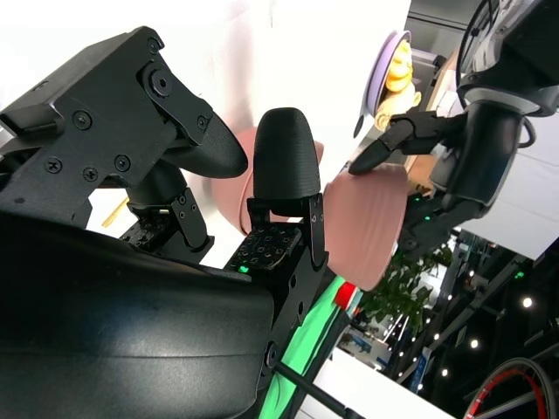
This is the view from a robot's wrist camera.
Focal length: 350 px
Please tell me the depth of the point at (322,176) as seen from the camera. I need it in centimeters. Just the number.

72.9

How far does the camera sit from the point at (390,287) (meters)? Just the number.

3.949

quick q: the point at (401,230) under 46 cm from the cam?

yes

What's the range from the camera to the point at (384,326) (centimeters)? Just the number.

504.2

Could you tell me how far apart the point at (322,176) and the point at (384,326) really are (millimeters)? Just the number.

4877

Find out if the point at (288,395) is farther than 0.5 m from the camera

yes

